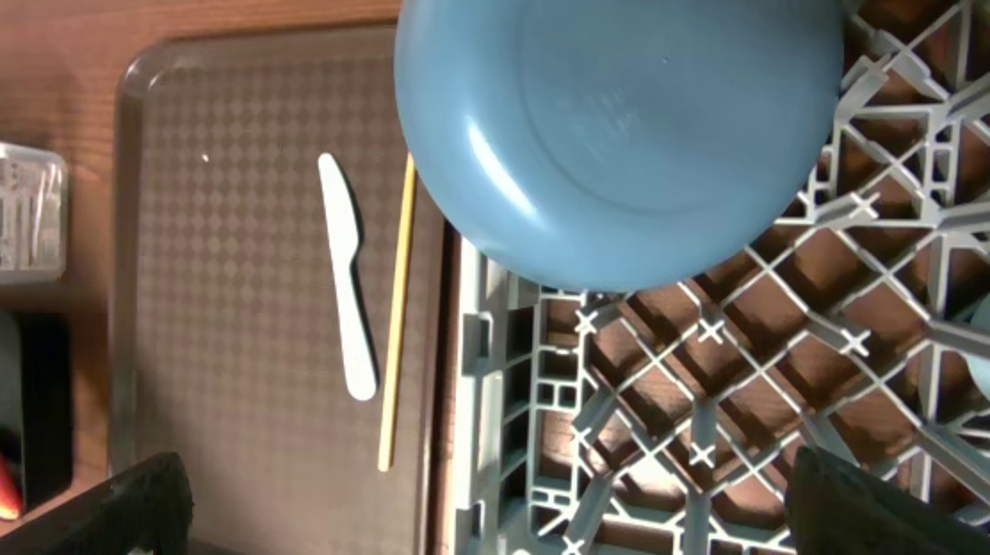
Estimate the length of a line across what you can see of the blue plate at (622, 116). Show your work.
Physical span: about 17.8 cm
Edge pixels: (403, 132), (828, 132)
Apparent span = 828 - 403 = 425 px
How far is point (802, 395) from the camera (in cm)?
31.1
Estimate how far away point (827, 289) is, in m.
0.302
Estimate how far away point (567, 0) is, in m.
0.209
